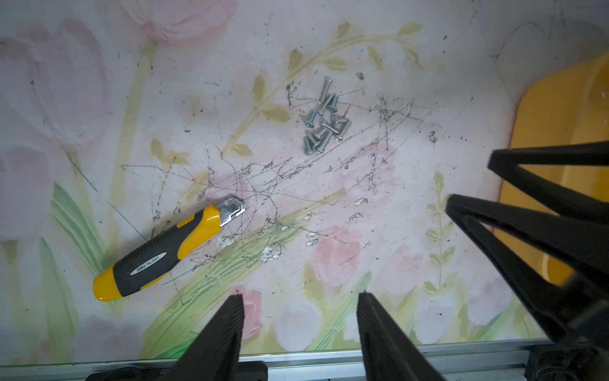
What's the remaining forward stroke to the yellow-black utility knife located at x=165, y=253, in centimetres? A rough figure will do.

Looks like 10 centimetres.

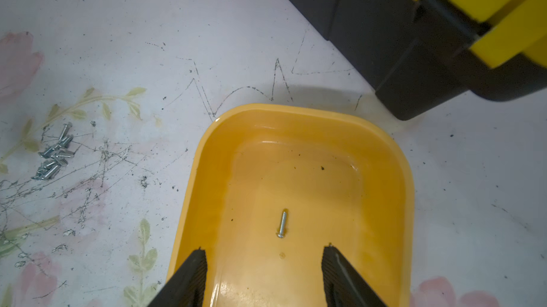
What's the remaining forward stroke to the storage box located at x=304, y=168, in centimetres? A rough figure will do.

Looks like 12 centimetres.

